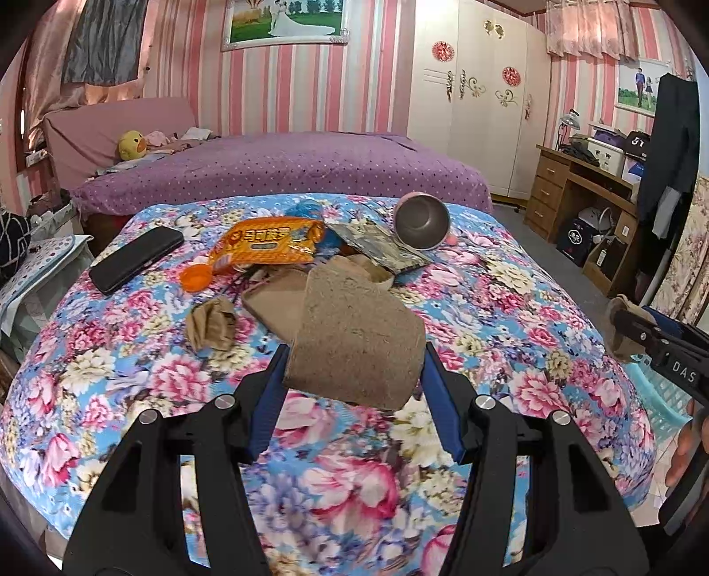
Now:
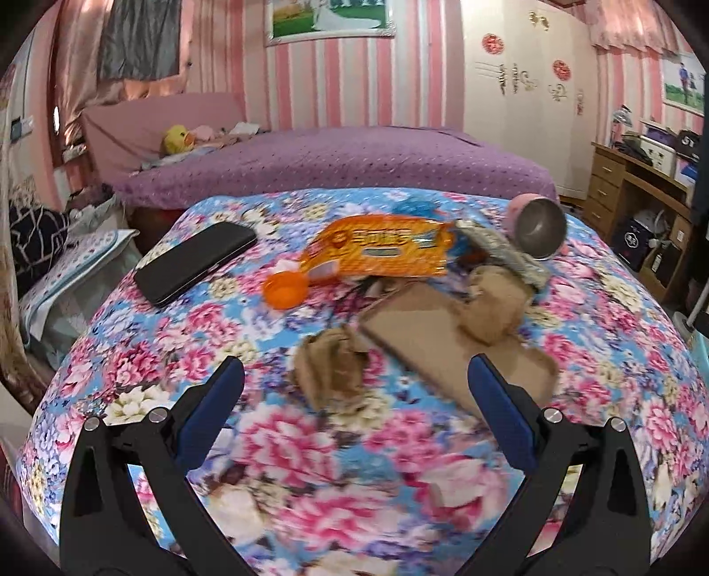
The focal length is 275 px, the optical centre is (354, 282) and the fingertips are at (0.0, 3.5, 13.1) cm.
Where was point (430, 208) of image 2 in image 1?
[311, 209]
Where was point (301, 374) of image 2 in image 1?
[188, 327]
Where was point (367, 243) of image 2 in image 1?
[254, 239]
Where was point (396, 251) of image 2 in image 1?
[274, 245]
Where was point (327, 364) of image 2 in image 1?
[203, 321]
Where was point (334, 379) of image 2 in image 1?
[208, 332]
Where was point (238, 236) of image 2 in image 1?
[169, 238]
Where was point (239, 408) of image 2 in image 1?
[154, 357]
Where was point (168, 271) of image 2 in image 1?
[115, 266]
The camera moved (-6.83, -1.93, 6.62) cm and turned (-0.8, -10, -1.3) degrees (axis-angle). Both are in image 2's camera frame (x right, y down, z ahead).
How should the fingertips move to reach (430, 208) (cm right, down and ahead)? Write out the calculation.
In image 1: (311, 209)
Lens distortion: too large to triangulate
Depth by eye ≈ 24.8 cm
Right of the camera ≈ 7.3 cm
Down from the camera ≈ -7.0 cm
Offset = (right, down, depth) − fingertips = (7.3, -7.0, 24.8) − (0.0, 3.5, 13.1) = (7.3, -10.5, 11.7) cm
If I closed now, would that point be between the fingertips? no
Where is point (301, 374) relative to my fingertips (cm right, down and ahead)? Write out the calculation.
In image 1: (188, 327)
Lens distortion: significant, but it mostly cancels in the depth
Without the rotation = (188, 327) rotated by (0.8, 10, 1.3) degrees = (247, 317)
Disparity in y = 317 − 374 = -57 px
Pixels from centre = 317 − 282 = 35 px
Depth = (focal length × move down − pixels from centre × move ahead) / disparity = (275 × (-1.93) − 35 × 6.62) / (-57) = (-530.75 − 231.7) / (-57) = -762.45 / (-57) = 13.4 cm
Right of the camera ≈ -2.7 cm
Down from the camera ≈ 4.8 cm
Offset = (right, down, depth) − fingertips = (-2.7, 4.8, 13.4) − (0.0, 3.5, 13.1) = (-2.7, 1.3, 0.3) cm
If I closed now, would that point be between the fingertips? maybe
